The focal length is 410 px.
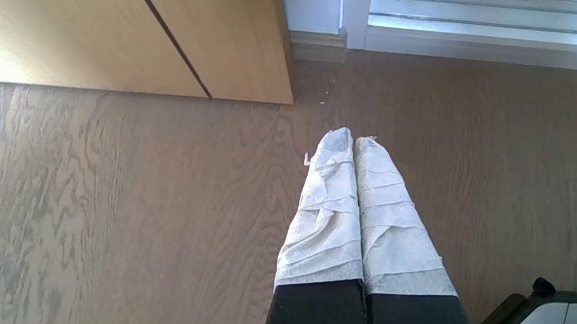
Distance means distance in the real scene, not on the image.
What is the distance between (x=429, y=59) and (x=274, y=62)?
0.366 meters

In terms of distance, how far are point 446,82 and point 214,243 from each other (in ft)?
1.809

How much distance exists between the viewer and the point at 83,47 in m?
0.656

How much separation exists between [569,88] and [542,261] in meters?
0.353

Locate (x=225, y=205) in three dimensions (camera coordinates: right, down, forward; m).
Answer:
(-0.115, 0.082, 0.762)

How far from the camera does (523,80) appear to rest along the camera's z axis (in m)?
0.794

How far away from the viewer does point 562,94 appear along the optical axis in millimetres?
780

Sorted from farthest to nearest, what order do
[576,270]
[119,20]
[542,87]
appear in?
[542,87] → [576,270] → [119,20]

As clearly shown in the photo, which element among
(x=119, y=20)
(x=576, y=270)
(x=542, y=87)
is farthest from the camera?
(x=542, y=87)

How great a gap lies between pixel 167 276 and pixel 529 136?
726 mm

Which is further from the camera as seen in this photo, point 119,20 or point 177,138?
point 177,138

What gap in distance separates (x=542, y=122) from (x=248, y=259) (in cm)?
62.3

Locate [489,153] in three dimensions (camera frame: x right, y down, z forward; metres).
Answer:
(0.384, -0.015, 0.758)

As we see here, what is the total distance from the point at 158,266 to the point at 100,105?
34.4cm

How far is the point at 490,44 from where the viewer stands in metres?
0.764

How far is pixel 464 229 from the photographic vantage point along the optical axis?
0.721 meters

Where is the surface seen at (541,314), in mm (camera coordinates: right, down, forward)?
(276, 167, 426)

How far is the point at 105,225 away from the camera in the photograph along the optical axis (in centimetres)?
76.7

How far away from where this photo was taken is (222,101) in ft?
2.696

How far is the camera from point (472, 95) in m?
0.793

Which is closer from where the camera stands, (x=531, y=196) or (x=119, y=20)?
(x=119, y=20)

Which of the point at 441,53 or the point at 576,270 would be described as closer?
the point at 576,270

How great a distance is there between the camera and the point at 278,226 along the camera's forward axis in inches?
29.26
